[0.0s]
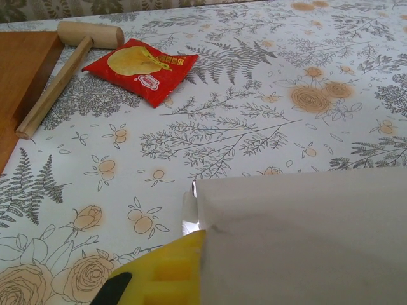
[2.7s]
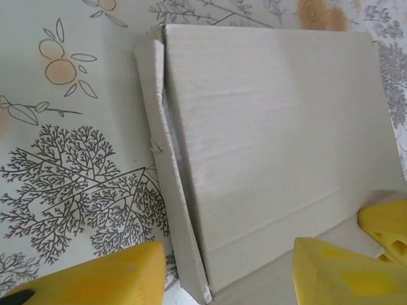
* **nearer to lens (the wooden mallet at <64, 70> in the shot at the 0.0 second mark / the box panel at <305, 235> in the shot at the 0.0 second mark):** box panel
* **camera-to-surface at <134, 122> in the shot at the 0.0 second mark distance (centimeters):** 23.2
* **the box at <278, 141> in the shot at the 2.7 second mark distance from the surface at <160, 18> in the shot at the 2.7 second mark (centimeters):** 9.4
